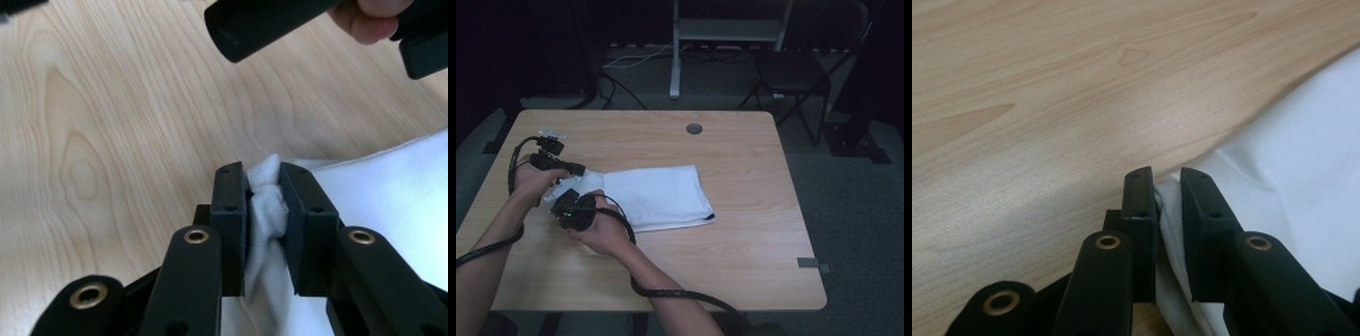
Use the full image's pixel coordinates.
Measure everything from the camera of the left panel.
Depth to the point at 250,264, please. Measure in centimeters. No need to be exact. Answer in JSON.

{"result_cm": 9}

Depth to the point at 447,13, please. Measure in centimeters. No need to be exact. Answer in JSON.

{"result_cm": 10}

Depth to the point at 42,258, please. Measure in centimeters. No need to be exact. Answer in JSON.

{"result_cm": 14}

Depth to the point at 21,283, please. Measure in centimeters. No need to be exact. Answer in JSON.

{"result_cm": 13}

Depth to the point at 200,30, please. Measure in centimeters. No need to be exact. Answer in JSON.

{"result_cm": 22}

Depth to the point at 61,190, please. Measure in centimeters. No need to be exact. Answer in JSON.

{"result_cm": 15}

